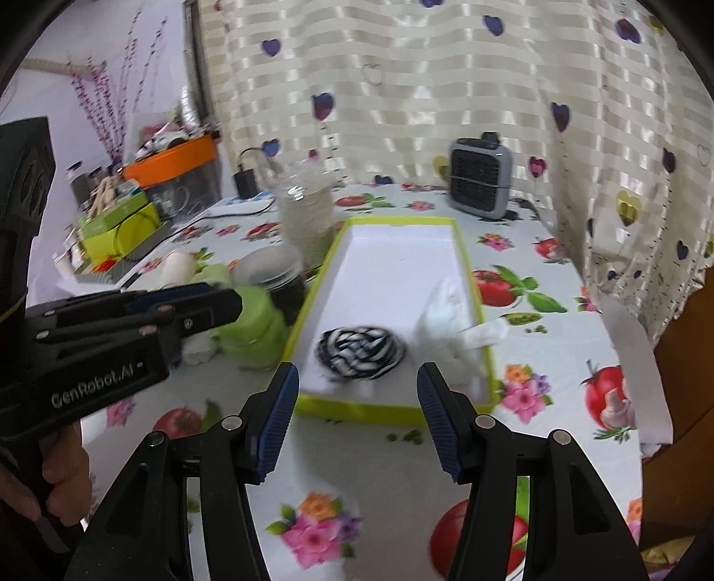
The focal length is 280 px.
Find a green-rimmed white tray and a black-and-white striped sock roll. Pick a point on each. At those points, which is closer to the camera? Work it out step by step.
Green-rimmed white tray: at (393, 409), depth: about 16.4 cm
Black-and-white striped sock roll: at (362, 351), depth: about 20.9 cm
Compare the depths: 16.4 < 20.9
Answer: green-rimmed white tray
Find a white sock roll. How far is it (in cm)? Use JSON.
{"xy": [451, 326], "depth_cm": 18.1}
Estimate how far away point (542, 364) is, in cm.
19.9
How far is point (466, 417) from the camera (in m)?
0.075
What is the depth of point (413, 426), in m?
0.180
